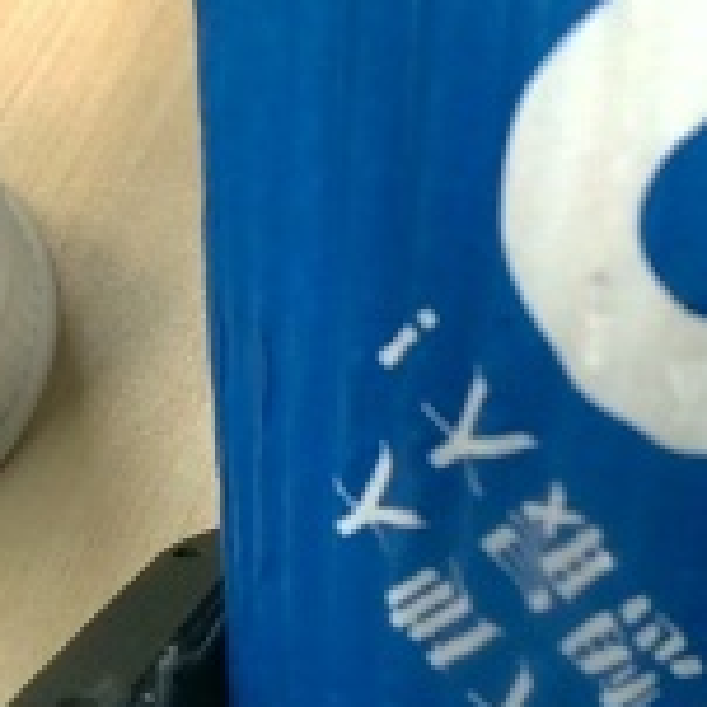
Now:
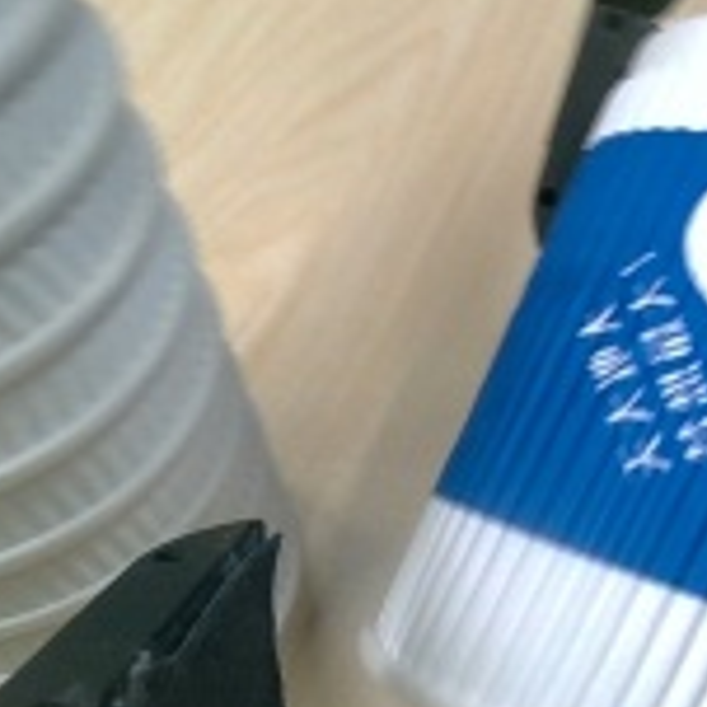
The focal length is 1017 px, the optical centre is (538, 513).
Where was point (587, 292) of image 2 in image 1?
moved
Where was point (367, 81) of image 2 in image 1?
out of view
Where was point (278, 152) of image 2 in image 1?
out of view
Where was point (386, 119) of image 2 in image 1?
out of view
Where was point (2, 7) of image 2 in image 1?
out of view
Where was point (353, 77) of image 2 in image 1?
out of view
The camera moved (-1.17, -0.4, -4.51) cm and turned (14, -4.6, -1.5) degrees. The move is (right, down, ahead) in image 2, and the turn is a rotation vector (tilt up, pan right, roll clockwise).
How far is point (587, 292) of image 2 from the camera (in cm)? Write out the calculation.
In image 1: it moved, so can't triangulate
Depth ≈ 12.1 cm
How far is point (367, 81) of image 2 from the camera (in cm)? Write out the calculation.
In image 1: out of view, so can't triangulate
Depth ≈ 31.5 cm
